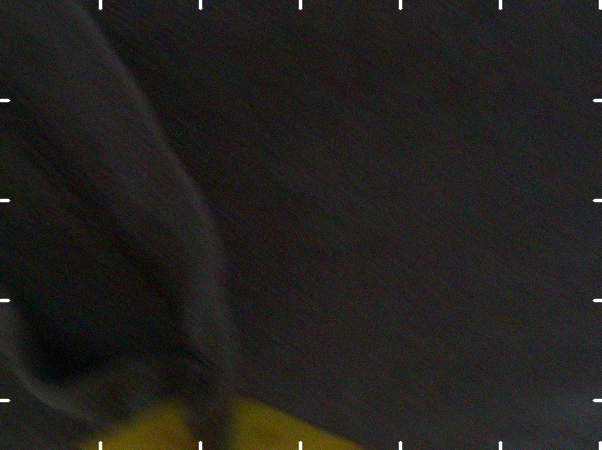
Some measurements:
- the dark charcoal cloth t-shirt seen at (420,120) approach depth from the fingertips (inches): 1.1
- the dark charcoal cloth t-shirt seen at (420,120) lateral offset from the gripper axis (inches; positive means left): -1.3
